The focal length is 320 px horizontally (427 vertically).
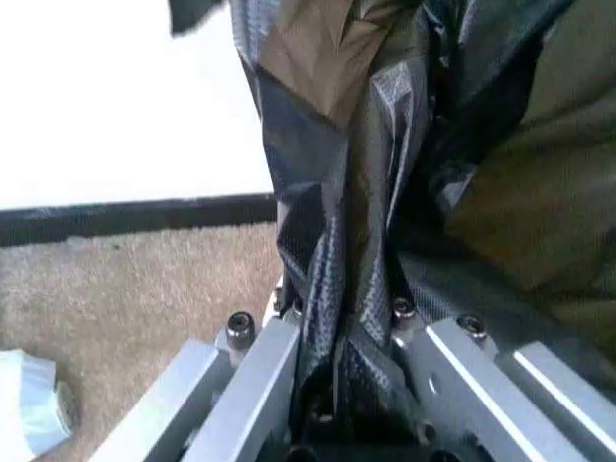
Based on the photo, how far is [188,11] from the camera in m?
0.220

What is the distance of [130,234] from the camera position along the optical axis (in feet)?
1.576

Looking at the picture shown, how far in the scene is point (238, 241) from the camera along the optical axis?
51.3 centimetres

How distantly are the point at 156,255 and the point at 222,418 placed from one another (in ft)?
1.525

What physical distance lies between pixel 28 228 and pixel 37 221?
1.7 cm

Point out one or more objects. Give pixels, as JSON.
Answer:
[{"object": "black film", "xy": [347, 279]}]

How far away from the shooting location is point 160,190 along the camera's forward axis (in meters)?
0.445

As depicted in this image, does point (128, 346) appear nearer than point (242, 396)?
No

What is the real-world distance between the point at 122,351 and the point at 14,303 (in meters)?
0.149

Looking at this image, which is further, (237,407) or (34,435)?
(34,435)

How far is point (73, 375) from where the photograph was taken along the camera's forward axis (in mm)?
383

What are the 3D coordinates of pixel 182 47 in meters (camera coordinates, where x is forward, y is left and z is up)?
(0.323, 0.128, 0.140)

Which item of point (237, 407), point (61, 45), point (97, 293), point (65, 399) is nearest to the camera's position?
point (237, 407)

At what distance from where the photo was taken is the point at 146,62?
0.323 m

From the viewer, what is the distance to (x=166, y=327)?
432mm

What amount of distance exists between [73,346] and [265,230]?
0.285 m

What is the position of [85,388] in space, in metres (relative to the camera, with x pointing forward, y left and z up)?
(0.379, 0.268, -0.142)

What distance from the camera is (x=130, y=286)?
449 millimetres
